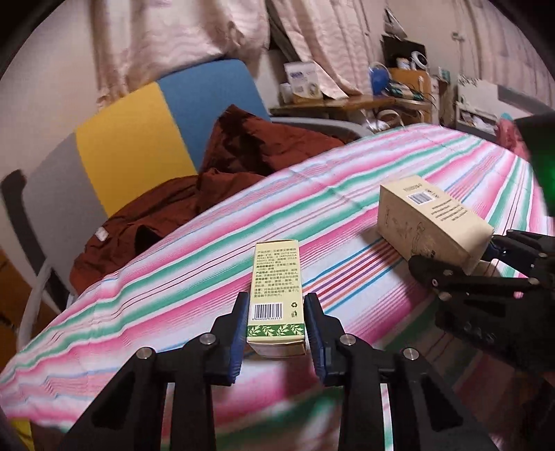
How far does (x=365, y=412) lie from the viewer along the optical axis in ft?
0.129

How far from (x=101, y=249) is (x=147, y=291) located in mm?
543

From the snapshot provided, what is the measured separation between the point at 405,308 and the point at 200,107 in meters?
0.827

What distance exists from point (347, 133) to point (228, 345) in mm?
622

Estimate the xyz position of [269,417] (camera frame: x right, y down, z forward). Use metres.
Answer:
(-0.004, 0.102, 0.093)

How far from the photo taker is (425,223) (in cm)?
12.3

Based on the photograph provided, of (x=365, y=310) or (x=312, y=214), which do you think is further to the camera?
(x=312, y=214)

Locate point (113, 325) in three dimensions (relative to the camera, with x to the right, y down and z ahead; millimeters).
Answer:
(-175, 89, 168)

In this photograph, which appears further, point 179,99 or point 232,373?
point 179,99

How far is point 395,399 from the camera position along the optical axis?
0.050 meters

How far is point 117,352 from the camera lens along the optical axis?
0.141m

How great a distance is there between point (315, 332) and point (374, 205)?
18.4cm

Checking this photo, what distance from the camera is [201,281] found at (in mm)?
190

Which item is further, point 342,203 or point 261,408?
point 342,203

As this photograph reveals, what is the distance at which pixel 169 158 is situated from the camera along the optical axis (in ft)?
2.100

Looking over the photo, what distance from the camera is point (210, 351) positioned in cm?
6.8

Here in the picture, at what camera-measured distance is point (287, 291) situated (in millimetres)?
115

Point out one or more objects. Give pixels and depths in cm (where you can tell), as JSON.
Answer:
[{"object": "green leaf band", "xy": [275, 330]}, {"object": "dark red garment", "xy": [243, 149], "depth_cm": 61.9}, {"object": "cluttered wooden desk", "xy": [347, 101]}]
